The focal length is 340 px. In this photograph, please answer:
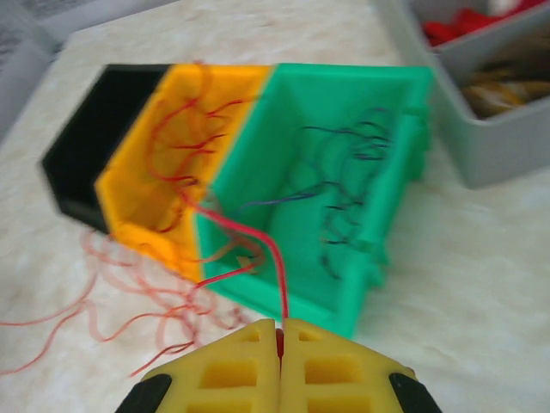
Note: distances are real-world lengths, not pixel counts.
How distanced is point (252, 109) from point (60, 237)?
0.318 meters

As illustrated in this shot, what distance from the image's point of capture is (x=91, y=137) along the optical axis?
392 millimetres

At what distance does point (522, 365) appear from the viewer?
191 millimetres

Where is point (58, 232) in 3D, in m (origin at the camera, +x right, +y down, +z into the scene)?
(-0.274, 0.029, 0.425)

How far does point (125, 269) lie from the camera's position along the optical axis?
349mm

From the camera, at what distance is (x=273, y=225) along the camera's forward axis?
0.293 m

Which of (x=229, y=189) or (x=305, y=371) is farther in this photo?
(x=229, y=189)

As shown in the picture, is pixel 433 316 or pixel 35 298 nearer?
pixel 433 316

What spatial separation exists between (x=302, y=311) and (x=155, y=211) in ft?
0.653

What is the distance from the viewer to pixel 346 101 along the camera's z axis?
257 millimetres

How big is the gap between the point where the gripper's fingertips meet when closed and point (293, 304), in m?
0.125

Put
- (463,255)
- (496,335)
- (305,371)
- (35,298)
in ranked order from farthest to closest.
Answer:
(35,298), (463,255), (496,335), (305,371)

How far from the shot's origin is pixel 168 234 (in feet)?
1.111

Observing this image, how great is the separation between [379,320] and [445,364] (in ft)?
0.151

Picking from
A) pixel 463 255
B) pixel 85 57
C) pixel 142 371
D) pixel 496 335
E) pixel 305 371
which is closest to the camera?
pixel 305 371

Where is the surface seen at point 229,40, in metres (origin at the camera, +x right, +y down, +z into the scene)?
(-0.061, -0.227, 0.452)

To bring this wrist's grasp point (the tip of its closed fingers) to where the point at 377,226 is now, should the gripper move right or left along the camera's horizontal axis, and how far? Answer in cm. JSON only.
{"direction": "right", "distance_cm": 5.4}

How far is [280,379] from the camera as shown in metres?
0.064

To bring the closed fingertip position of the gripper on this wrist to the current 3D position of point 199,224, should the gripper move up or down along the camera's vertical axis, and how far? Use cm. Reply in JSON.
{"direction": "up", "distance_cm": 2.6}

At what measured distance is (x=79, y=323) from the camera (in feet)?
1.127

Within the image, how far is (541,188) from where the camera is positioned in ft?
0.740

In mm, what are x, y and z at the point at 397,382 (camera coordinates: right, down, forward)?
(22, 31, 61)

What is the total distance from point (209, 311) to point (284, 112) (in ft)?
0.586

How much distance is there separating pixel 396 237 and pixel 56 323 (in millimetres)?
355

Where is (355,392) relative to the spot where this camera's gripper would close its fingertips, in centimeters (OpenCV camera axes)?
(1.3, -0.4, -3.5)

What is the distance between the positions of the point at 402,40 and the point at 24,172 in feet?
1.869
